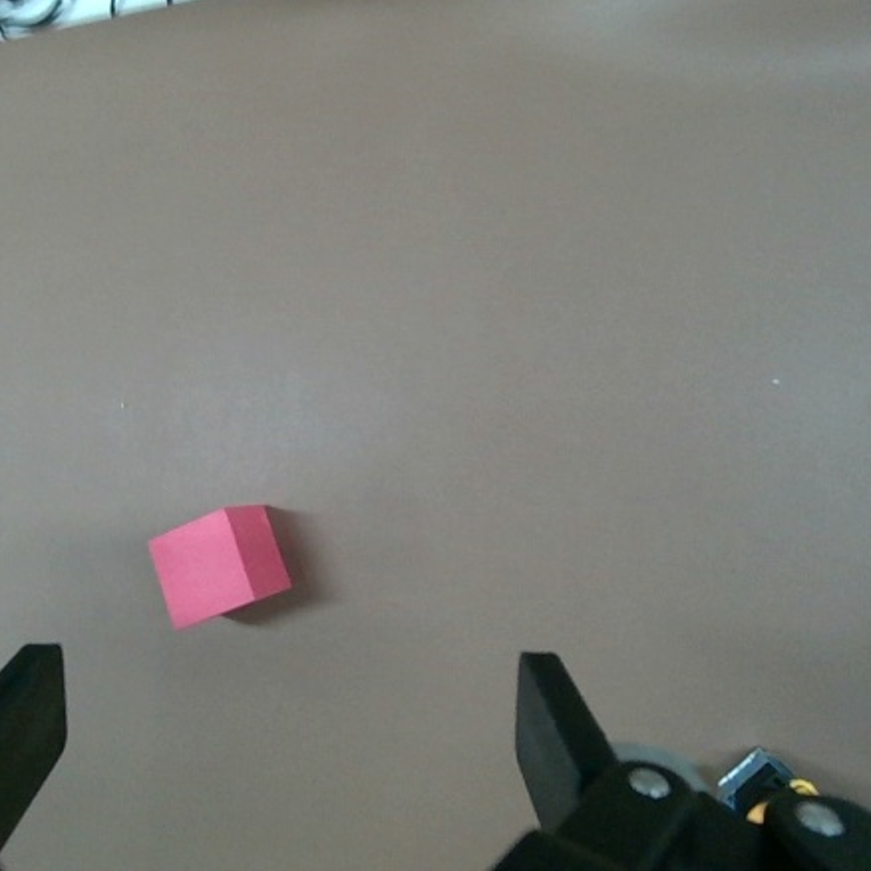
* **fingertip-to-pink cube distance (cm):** 32
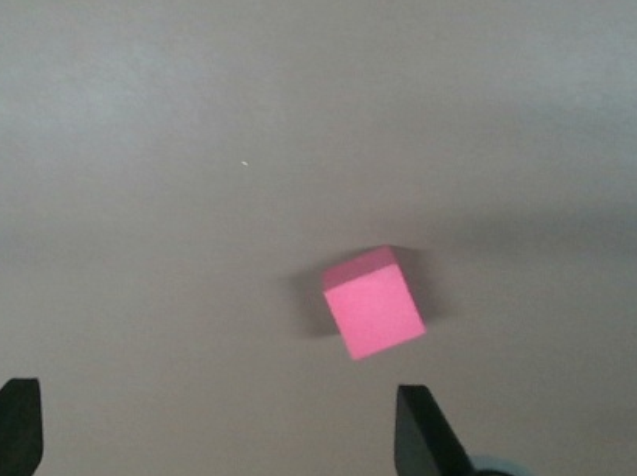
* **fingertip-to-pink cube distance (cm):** 31
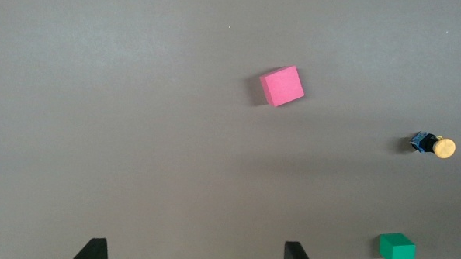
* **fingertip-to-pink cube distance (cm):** 45
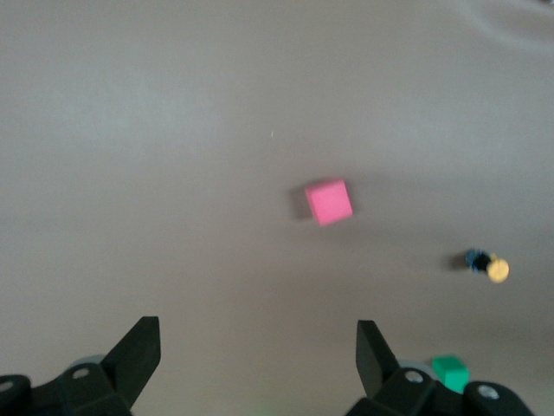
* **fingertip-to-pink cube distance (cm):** 42
